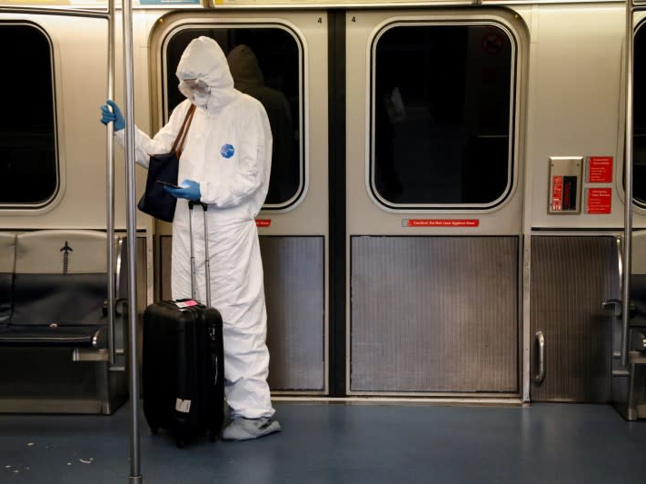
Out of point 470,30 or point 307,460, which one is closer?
point 307,460

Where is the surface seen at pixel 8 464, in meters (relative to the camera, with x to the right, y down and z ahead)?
(-1.63, 1.15, 3.86)

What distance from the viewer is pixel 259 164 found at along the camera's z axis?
4077 millimetres

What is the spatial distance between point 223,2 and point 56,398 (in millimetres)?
2697

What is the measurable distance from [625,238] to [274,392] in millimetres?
2394

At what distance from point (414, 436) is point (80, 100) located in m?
2.99

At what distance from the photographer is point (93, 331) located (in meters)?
4.37

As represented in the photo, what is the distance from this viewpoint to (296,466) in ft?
12.5

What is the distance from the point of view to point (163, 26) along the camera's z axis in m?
4.85

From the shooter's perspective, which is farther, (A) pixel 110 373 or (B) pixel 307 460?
(A) pixel 110 373

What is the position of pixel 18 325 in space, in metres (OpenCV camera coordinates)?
(-1.89, 0.52, 4.64)

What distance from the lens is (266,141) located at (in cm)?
419

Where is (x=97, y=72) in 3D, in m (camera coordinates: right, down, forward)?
(-1.46, -1.10, 4.84)

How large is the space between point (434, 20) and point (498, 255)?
1.56 m

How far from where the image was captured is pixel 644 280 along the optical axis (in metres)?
4.71

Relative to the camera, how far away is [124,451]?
13.2 ft

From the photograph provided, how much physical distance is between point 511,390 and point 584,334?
60cm

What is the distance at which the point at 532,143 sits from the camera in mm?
4721

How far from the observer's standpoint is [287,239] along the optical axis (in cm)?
492

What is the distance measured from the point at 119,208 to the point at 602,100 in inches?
126

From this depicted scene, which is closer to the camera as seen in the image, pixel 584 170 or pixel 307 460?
pixel 307 460
